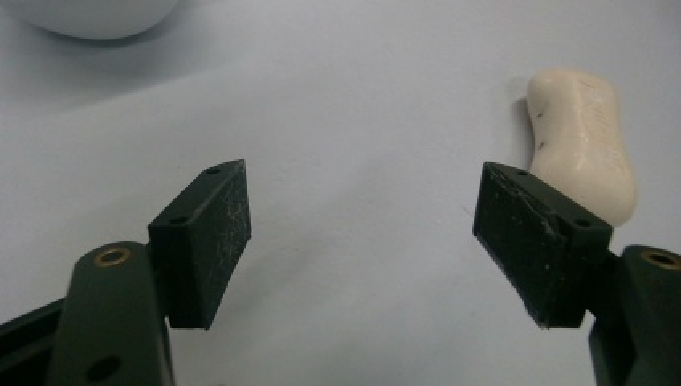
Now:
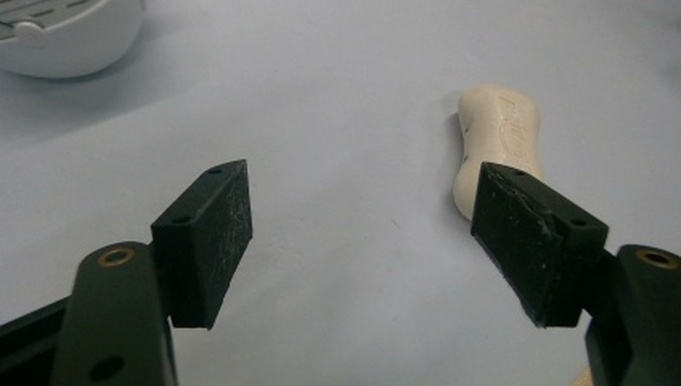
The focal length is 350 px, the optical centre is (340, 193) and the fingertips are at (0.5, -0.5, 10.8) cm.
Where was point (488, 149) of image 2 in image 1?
[568, 134]
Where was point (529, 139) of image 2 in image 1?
[613, 124]
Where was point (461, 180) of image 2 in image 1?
[540, 167]
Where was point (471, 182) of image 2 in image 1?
[553, 169]
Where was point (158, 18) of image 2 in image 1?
out of view
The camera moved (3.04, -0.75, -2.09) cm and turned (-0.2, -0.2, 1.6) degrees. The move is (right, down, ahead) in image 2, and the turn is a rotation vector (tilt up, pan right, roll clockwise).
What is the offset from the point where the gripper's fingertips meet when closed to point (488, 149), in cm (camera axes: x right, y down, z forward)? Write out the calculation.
Same point in image 1: (568, 134)
Lens distortion: small
Corrected for the turn = (568, 134) rotated by (0.2, 0.2, -1.6) degrees = (568, 126)
Disparity in x = 568 - 488 = 80 px
Pixels from centre = 568 - 340 = 228 px
Depth = (focal length * move right - pixels from centre * move ahead) / disparity = (350 * 3.04 - 228 * (-2.09)) / 80 = (1064 - (-476.52)) / 80 = 1540.52 / 80 = 19.3 cm
Right of the camera = (x - centre x) * depth / focal length = (488 - 340) * 19.3 / 350 = 8.2 cm
Down from the camera = (y - centre y) * depth / focal length = (149 - 193) * 19.3 / 350 = -2.4 cm
From the fingertips = (right, down, depth) - fingertips = (8.2, -2.4, 19.3) - (0.5, -0.5, 10.8) = (7.7, -1.9, 8.5) cm
Between the fingers? no
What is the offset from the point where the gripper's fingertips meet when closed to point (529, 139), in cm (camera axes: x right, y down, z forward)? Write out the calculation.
Same point in image 1: (613, 124)
Lens distortion: small
Corrected for the turn = (613, 124) rotated by (0.2, 0.2, -1.6) degrees = (613, 115)
Disparity in x = 613 - 529 = 84 px
Pixels from centre = 613 - 340 = 273 px
Depth = (focal length * move right - pixels from centre * move ahead) / disparity = (350 * 3.04 - 273 * (-2.09)) / 84 = (1064 - (-570.57)) / 84 = 1634.57 / 84 = 19.5 cm
Right of the camera = (x - centre x) * depth / focal length = (529 - 340) * 19.5 / 350 = 10.5 cm
Down from the camera = (y - centre y) * depth / focal length = (139 - 193) * 19.5 / 350 = -3.0 cm
From the fingertips = (right, down, depth) - fingertips = (10.5, -3.0, 19.5) - (0.5, -0.5, 10.8) = (10.0, -2.5, 8.7) cm
Between the fingers? no
